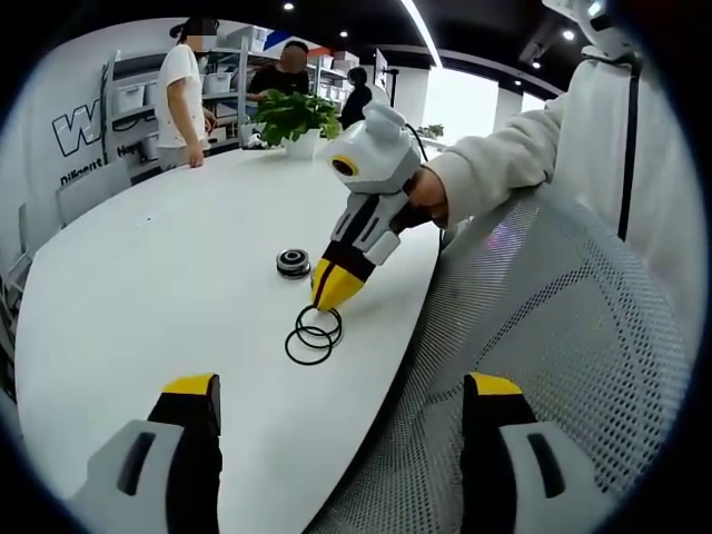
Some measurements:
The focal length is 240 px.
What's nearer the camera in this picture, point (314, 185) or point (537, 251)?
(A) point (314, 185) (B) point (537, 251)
B
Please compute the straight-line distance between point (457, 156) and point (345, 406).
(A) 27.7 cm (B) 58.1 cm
A
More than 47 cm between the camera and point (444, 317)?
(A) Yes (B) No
B
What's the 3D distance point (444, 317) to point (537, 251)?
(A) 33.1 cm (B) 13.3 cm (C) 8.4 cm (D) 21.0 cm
B
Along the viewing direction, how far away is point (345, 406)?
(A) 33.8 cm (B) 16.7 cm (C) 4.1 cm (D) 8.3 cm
B
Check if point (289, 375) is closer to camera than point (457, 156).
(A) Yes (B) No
A
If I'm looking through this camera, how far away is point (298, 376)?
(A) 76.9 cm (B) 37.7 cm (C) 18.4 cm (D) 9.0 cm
C
